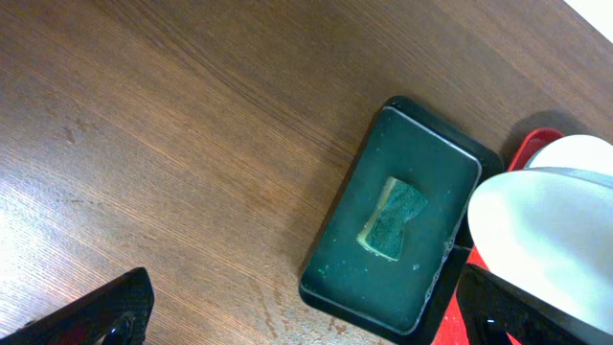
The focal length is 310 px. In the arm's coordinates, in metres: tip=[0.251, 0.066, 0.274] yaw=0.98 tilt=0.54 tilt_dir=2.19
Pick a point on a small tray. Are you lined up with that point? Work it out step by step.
Small tray: at (388, 296)
Going straight down, the gripper lands at: (256, 211)
Offset right in the picture ≈ 0.171 m
Offset up in the picture ≈ -0.113 m
Picture right, in the arm's axes = (cos(yaw), sin(yaw)) = (cos(0.98), sin(0.98)) = (0.557, 0.830)
Picture up, in the arm's axes = (-sin(yaw), cos(yaw)) = (-0.830, 0.557)
Move = offset right * picture right + offset up * picture up = 0.171 * (0.557, 0.830) + (-0.113) * (-0.830, 0.557) = (0.189, 0.079) m
New position = tip + move = (0.251, 0.066) + (0.189, 0.079) = (0.440, 0.145) m
Length of the move = sqrt(0.189^2 + 0.079^2) = 0.205 m
Lined up (within 0.02 m)? 0.205 >= 0.02, so no
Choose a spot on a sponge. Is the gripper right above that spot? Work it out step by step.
Sponge: at (403, 201)
Going straight down, the gripper lands at: (256, 211)
Offset right in the picture ≈ 0.183 m
Offset up in the picture ≈ 0.012 m
Picture right, in the arm's axes = (cos(yaw), sin(yaw)) = (cos(0.98), sin(0.98)) = (0.557, 0.830)
Picture up, in the arm's axes = (-sin(yaw), cos(yaw)) = (-0.830, 0.557)
Move = offset right * picture right + offset up * picture up = 0.183 * (0.557, 0.830) + 0.012 * (-0.830, 0.557) = (0.092, 0.159) m
New position = tip + move = (0.251, 0.066) + (0.092, 0.159) = (0.343, 0.225) m
Length of the move = sqrt(0.092^2 + 0.159^2) = 0.184 m
Lined up (within 0.02 m)? 0.184 >= 0.02, so no
